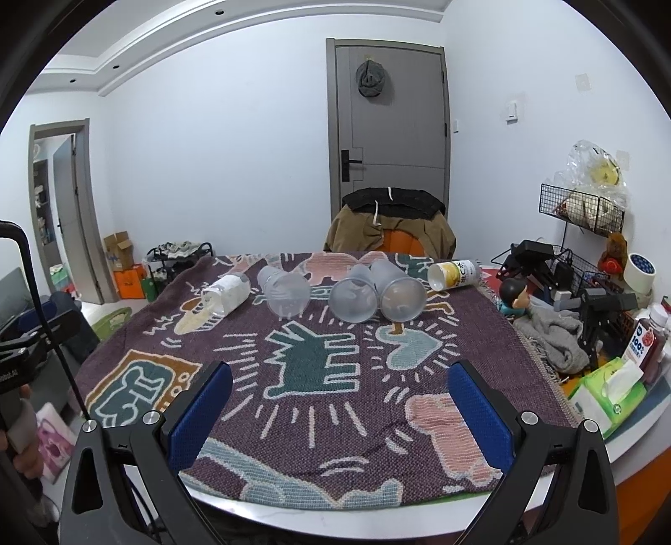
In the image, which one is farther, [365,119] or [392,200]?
[365,119]

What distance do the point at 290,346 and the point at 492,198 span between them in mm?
1278

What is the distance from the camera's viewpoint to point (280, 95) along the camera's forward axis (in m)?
1.458

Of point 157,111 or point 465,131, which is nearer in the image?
point 465,131

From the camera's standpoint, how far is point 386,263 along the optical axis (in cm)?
55.3

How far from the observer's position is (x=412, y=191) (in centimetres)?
116.3

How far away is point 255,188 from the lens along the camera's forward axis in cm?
178.9

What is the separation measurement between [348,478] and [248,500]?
106 mm

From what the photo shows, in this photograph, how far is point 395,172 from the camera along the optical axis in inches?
67.12

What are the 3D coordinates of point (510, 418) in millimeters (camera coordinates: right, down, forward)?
(55, 42, 62)

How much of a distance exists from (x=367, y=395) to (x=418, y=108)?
1.911 m

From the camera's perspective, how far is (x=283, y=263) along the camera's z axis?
26.75 inches

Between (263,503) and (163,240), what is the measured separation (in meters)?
2.460

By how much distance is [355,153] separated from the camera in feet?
5.414

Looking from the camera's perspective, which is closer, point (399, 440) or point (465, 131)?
point (399, 440)

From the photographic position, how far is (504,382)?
0.301m

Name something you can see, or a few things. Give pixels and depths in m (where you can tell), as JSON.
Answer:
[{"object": "clear jar", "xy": [227, 296]}, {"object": "yellow can", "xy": [455, 275], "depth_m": 0.533}, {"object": "patterned woven cloth", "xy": [319, 361], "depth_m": 0.377}, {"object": "tissue pack", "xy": [608, 392]}]

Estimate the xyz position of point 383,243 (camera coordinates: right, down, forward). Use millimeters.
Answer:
(217, -219, 1238)
